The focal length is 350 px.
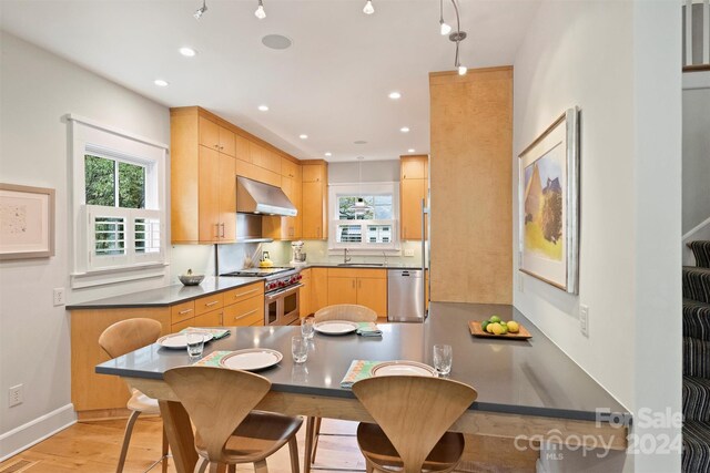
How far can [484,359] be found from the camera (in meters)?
1.56

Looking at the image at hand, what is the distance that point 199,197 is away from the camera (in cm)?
359

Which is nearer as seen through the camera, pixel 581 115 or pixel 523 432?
pixel 523 432

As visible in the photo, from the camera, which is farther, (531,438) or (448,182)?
(448,182)

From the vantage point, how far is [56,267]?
2545mm

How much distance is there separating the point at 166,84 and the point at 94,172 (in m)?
0.96

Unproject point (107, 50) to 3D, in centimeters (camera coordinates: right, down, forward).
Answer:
(-174, -131, 244)

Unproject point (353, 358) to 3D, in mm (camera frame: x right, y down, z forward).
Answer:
(-8, 556, 1583)

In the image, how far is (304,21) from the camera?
6.90ft

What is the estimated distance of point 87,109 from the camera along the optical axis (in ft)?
9.09

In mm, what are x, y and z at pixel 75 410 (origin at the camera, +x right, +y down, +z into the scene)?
(-2140, 1336, 2662)

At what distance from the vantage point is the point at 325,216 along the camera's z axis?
6.36m

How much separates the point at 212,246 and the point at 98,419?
82.2 inches

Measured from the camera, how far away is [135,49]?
2424mm

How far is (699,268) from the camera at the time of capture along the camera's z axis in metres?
1.92

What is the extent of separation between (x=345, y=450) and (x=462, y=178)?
2.11m

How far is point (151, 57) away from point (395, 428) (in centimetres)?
288

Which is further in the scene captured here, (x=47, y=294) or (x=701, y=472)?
(x=47, y=294)

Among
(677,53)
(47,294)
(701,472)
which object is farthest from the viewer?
(47,294)

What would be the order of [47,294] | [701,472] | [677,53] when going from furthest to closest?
[47,294]
[701,472]
[677,53]

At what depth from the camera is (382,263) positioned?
6250mm

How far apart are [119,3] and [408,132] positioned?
321 cm

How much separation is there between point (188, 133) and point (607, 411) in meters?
3.88
